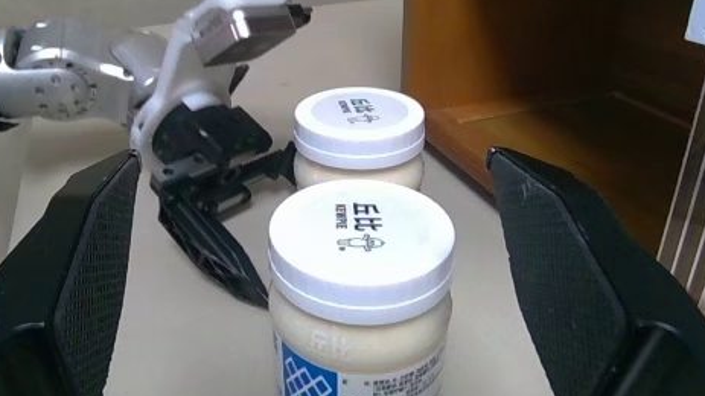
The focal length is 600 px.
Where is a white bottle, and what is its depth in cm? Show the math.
Pixel: (360, 253)
Opposite edges: (270, 307), (449, 307)
Size in pixels = 449 - 270 = 179 px
True size ≈ 5.4 cm
Depth = focal length * true size / size in pixels = 600 * 5.4 / 179 = 18.1 cm
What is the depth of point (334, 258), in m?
0.172
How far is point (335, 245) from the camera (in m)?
0.177
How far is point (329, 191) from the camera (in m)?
0.205
